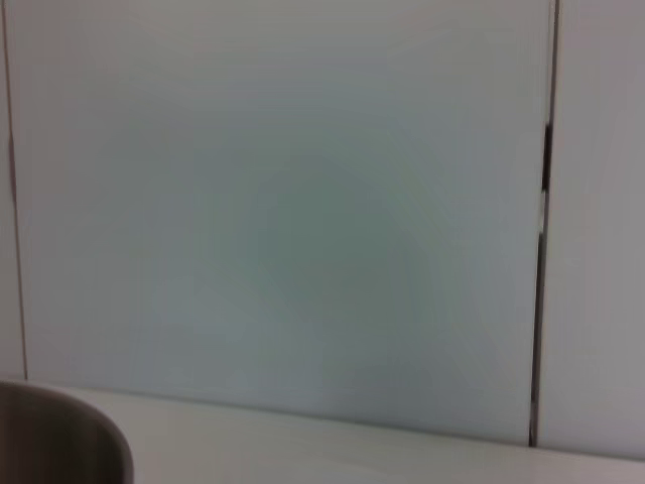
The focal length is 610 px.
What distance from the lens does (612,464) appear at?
17.43 inches

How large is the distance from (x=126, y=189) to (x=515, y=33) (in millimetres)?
322

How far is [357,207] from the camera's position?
0.456 m

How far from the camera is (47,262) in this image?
542mm

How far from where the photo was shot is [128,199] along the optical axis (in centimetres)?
50.9

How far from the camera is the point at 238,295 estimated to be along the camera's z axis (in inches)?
19.60

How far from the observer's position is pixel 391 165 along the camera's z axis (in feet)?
1.457

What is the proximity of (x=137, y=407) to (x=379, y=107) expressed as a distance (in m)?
0.327

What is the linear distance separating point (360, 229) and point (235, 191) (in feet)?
0.344

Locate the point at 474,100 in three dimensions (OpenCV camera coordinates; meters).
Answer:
(0.100, -0.099, 0.422)

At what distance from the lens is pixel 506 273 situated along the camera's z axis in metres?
0.440

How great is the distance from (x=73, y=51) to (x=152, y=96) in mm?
79

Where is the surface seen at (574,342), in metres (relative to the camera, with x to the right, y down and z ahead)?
(0.175, 0.071, 0.439)

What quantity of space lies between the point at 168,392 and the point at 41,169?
0.221 metres

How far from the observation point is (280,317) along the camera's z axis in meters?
0.490

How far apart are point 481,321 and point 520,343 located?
0.033m

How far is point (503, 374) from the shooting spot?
1.488ft

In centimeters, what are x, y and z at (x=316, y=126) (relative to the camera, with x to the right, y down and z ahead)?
(-0.9, -8.7, 45.3)
